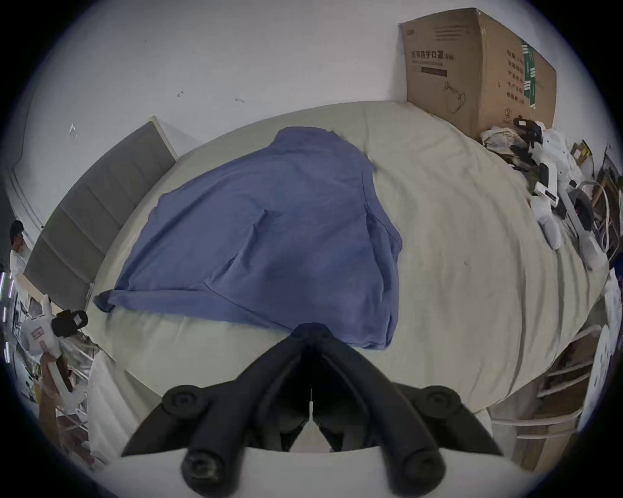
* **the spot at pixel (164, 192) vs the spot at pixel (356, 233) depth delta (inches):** 12.9
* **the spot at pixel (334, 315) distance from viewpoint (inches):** 7.0
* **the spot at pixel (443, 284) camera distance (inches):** 6.7
